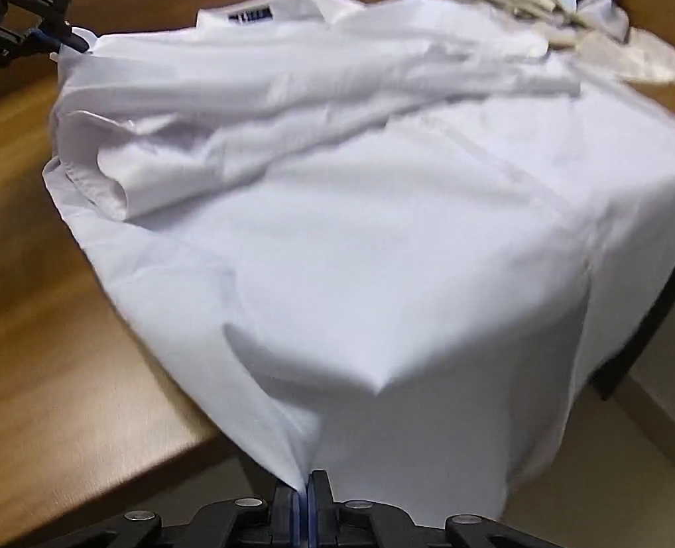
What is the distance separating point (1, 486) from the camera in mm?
164

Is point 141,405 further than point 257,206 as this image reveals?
No

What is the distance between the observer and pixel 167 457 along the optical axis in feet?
0.598

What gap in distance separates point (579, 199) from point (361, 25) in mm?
276

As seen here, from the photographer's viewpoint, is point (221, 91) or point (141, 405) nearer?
point (141, 405)

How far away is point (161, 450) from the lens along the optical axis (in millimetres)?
182

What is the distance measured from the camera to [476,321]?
0.228 m

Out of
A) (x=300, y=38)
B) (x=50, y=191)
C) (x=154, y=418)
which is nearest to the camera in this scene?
(x=154, y=418)

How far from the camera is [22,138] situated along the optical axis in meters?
0.392

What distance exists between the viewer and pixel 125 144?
288 mm

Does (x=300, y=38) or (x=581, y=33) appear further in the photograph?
(x=581, y=33)

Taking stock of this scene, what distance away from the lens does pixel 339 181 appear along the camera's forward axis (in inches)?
11.81

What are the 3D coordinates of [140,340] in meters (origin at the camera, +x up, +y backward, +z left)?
(-0.026, -0.198, 0.084)

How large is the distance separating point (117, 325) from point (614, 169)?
345 mm

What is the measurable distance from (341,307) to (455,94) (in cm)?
24.7

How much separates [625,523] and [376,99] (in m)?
0.998

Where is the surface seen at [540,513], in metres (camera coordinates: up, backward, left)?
(-0.470, -0.867, -0.423)

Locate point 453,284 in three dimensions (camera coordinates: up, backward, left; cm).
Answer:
(-0.4, -23.9, -5.6)

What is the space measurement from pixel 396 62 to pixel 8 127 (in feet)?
1.256

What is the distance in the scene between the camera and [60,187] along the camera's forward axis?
29.6cm

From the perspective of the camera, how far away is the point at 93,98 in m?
0.288

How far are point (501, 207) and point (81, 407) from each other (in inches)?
9.81

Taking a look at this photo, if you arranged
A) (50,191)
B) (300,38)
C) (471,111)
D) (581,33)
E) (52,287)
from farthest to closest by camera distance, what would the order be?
(581,33) > (300,38) > (471,111) > (50,191) > (52,287)
